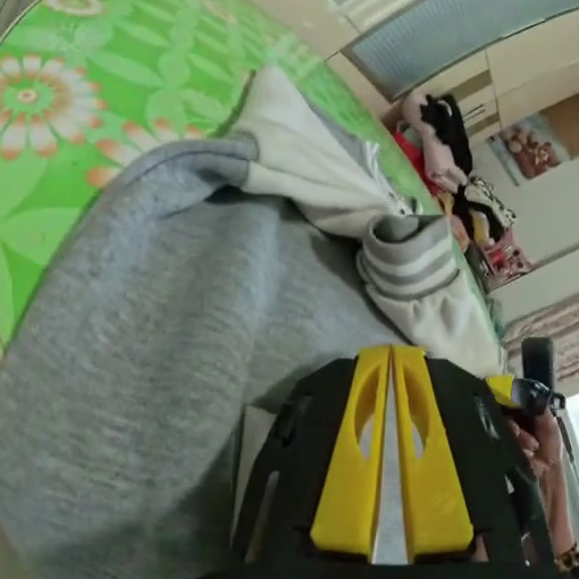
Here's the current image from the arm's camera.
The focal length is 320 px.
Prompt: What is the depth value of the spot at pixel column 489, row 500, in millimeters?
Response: Approximately 50 mm.

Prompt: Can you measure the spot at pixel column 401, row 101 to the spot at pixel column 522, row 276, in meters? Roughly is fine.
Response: About 1.57 m.

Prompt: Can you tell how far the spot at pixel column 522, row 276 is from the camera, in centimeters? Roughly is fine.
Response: About 199 cm from the camera.

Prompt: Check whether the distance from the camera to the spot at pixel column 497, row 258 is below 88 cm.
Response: no

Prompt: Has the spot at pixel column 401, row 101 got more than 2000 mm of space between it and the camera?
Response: no

